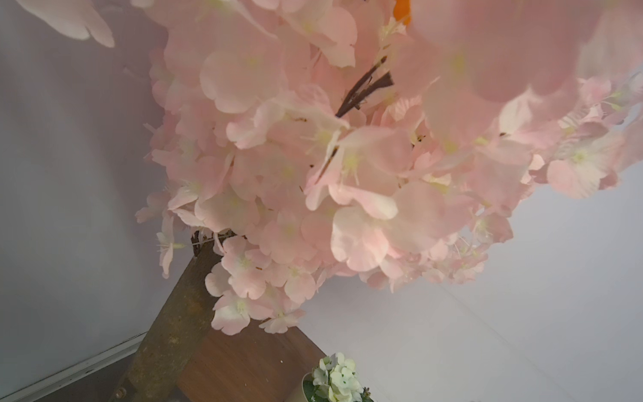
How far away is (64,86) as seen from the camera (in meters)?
0.214

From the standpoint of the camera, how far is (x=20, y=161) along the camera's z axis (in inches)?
8.39

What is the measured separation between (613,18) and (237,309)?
0.200 metres

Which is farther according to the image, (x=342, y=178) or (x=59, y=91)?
(x=59, y=91)

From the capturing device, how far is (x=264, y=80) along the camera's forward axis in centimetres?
10.5

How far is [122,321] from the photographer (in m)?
0.396

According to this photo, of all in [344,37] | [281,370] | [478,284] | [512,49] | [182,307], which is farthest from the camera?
[478,284]

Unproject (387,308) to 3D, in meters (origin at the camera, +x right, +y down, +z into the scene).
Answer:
(0.153, 0.235, 0.640)

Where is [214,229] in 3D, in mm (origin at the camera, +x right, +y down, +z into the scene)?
(-62, 17, 167)

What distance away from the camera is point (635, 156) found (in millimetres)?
141

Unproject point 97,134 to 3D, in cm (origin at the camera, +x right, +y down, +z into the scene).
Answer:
(-18.4, -4.9, 24.6)

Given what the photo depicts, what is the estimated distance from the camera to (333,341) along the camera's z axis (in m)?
0.671

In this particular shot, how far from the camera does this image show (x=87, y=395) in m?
0.309

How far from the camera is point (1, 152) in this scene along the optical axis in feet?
0.665

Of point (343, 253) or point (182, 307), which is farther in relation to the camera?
point (182, 307)

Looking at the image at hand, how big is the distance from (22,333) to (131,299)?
115 mm

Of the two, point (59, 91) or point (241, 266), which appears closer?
point (241, 266)

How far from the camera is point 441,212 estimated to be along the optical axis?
0.316 ft

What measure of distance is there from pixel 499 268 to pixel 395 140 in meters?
0.621

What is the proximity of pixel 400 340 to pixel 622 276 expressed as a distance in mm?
422

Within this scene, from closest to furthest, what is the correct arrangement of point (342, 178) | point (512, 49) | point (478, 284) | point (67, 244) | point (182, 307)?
point (512, 49), point (342, 178), point (182, 307), point (67, 244), point (478, 284)

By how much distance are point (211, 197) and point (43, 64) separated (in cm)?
14.9

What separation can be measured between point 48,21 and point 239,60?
51mm
